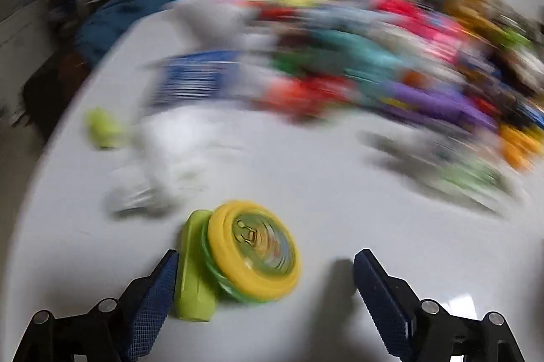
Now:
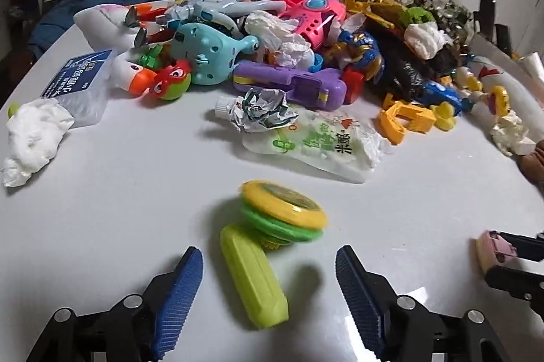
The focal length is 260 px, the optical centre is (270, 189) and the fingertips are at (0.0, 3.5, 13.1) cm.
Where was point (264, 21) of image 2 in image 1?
[405, 38]
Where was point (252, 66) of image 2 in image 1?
[406, 89]
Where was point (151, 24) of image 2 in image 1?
[276, 25]
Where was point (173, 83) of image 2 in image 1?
[329, 98]
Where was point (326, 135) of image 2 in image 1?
[482, 171]
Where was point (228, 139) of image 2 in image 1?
[402, 171]
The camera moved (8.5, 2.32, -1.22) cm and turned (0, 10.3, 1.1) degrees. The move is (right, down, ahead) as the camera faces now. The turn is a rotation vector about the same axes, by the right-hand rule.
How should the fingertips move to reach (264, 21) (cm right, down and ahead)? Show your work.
Same point in image 1: (405, 38)
Lens distortion: too large to triangulate
Estimated depth ≈ 19.7 cm
Right of the camera ≈ -0.5 cm
Down from the camera ≈ -15.1 cm
From the fingertips = (right, down, depth) - fingertips = (-0.5, -15.1, 19.7) - (0.0, 3.5, 13.1) = (-0.5, -18.6, 6.6) cm
Would the fingertips close on that exact spot? no
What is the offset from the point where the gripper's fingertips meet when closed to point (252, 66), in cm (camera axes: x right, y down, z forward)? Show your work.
Same point in image 1: (406, 89)
Lens distortion: too large to triangulate
Estimated depth ≈ 19.6 cm
Right of the camera ≈ -1.4 cm
Down from the camera ≈ -10.1 cm
From the fingertips = (right, down, depth) - fingertips = (-1.4, -10.1, 19.6) - (0.0, 3.5, 13.1) = (-1.4, -13.6, 6.5) cm
Would the fingertips close on that exact spot? no
